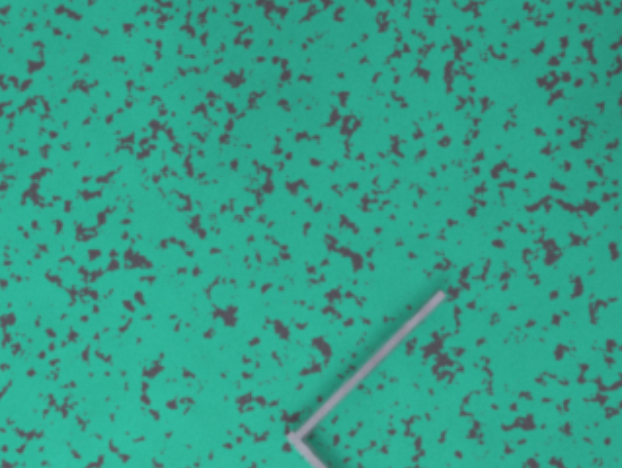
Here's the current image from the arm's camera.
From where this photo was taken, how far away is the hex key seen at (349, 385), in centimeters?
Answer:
It's 15.4 cm away.
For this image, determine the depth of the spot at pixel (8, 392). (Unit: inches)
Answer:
Depth: 6.6 in.
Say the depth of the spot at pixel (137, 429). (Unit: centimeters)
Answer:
16.3 cm or so.
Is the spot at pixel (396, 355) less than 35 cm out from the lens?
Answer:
Yes.
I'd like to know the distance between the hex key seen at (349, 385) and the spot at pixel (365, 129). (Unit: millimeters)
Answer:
Roughly 70 mm.
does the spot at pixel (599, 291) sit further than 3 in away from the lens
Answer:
Yes.
